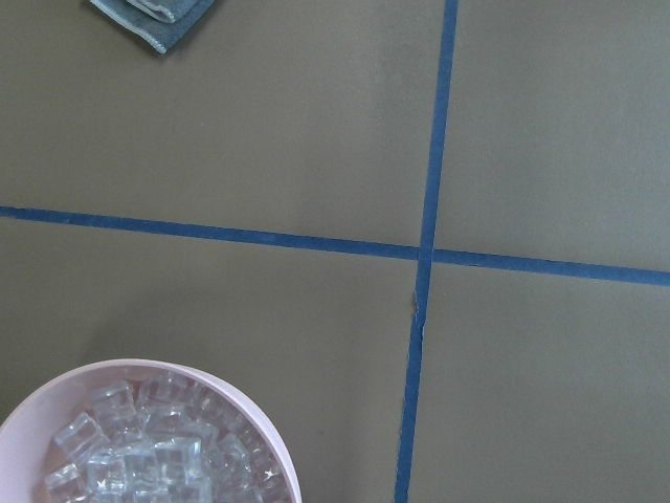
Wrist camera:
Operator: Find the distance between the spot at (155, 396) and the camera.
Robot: around 323 mm
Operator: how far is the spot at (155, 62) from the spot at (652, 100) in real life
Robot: around 388 mm
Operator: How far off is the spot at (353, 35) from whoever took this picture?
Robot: around 385 mm
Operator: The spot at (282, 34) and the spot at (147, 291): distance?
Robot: around 233 mm
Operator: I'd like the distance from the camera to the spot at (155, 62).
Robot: around 401 mm
